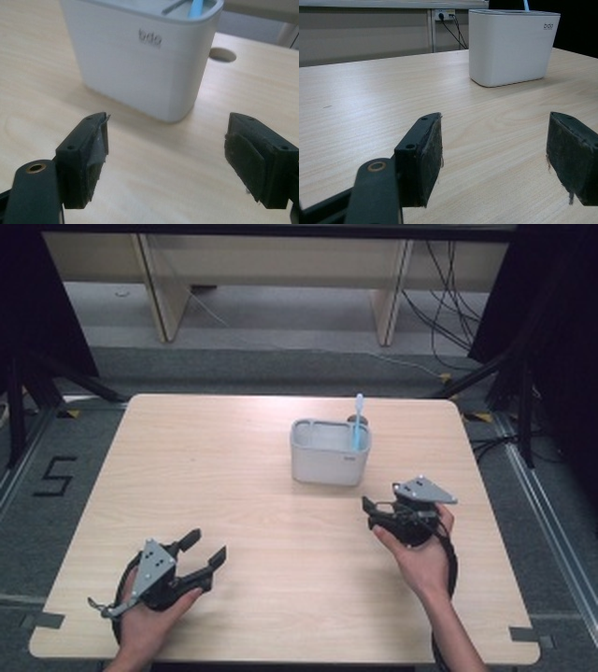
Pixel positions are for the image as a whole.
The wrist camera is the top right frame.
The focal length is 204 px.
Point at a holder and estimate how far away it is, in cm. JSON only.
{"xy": [510, 47], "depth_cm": 31.1}
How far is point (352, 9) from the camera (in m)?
1.26
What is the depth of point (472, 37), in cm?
32.3
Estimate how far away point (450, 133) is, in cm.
22.2
